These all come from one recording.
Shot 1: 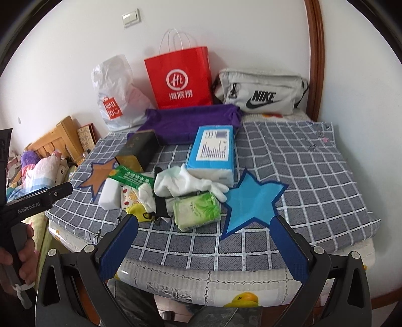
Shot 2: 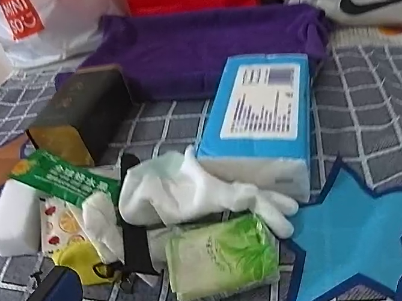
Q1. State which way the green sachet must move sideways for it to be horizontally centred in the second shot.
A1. right

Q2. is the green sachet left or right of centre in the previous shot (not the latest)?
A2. left

